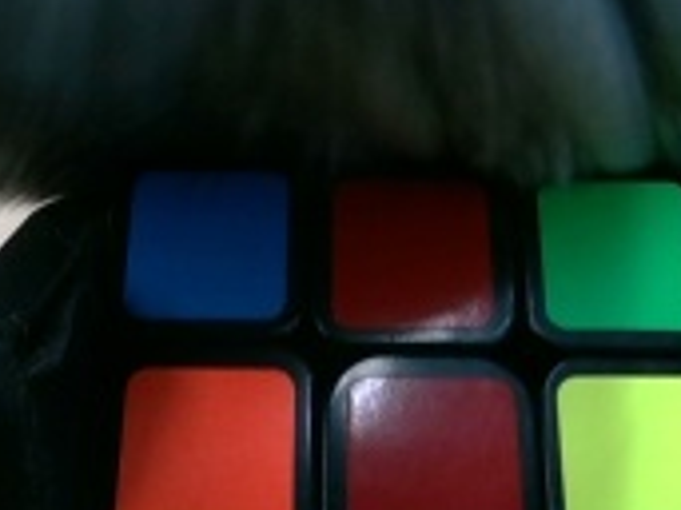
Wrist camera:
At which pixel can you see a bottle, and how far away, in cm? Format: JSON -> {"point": null, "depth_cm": null}
